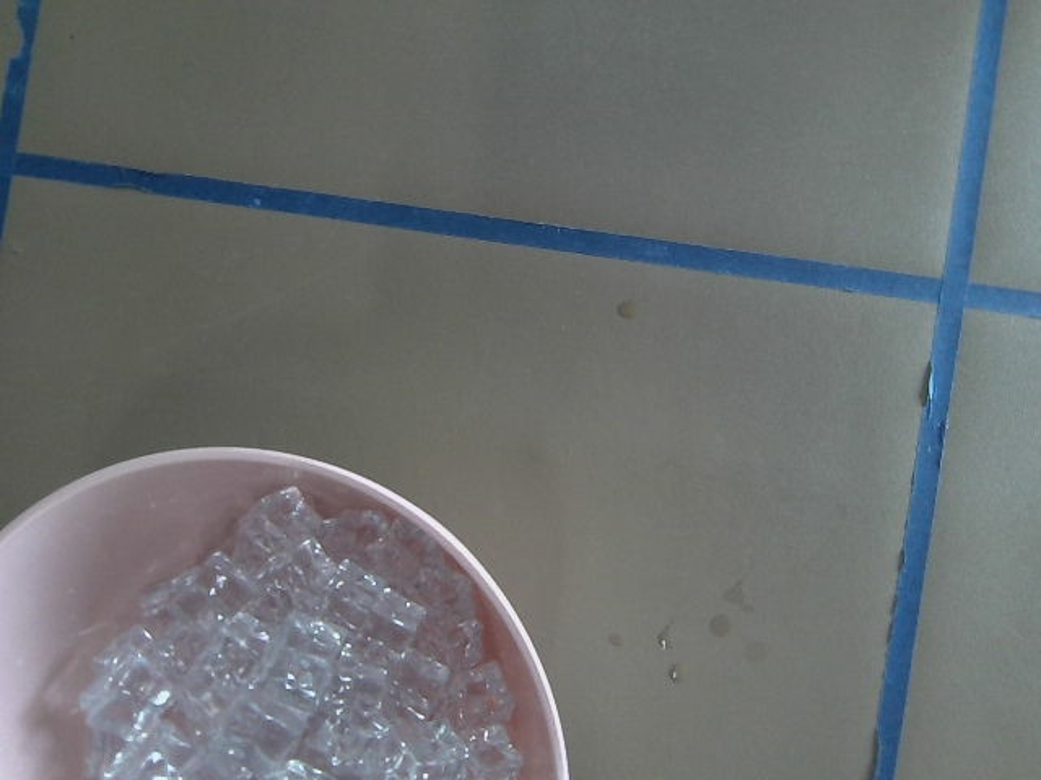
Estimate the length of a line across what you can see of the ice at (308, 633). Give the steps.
True span ≈ 13.5 cm
Edge pixels: (121, 633), (482, 633)
Span in the image = 482 - 121 = 361 px
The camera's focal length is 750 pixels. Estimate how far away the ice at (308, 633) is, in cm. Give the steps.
Depth = focal length * true span / span in the image = 750 * 13.5 / 361 = 28.0 cm
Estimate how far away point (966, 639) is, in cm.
30.2
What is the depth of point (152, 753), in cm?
26.2
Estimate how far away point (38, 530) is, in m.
0.228
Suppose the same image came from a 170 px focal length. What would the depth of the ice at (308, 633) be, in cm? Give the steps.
Depth = focal length * true span / span in the image = 170 * 13.5 / 361 = 6.4 cm
